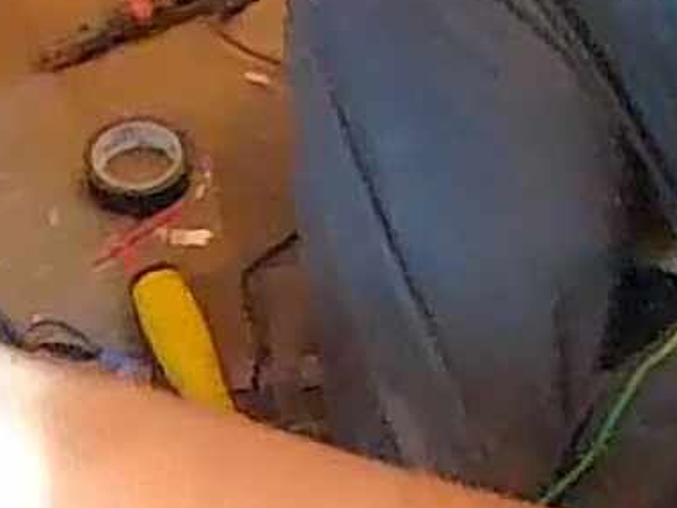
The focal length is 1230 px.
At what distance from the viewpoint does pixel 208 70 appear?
2.442ft

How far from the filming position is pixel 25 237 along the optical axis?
671 millimetres

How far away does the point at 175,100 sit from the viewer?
2.433ft

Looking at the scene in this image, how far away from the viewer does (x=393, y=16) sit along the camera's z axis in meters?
0.522

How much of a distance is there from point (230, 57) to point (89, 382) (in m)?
0.472

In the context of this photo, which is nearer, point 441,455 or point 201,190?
point 441,455

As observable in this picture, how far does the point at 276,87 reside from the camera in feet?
2.461

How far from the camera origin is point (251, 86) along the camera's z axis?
2.451 ft

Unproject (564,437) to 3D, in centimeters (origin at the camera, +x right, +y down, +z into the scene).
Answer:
(9.1, 7.4, 49.7)

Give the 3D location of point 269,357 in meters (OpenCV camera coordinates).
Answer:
(-0.035, 0.053, 0.622)

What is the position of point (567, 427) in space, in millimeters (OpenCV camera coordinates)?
(93, 70, 499)

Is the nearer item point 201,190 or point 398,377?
point 398,377

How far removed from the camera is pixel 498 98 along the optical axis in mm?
525

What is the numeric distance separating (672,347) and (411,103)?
0.491 feet

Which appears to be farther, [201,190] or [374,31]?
[201,190]

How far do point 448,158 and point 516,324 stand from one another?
0.077 m

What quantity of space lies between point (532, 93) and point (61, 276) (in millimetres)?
281

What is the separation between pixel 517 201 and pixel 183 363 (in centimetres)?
18.6

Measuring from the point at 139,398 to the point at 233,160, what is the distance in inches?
17.89

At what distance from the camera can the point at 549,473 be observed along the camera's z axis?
19.13 inches

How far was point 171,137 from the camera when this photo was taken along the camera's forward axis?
69.0 cm
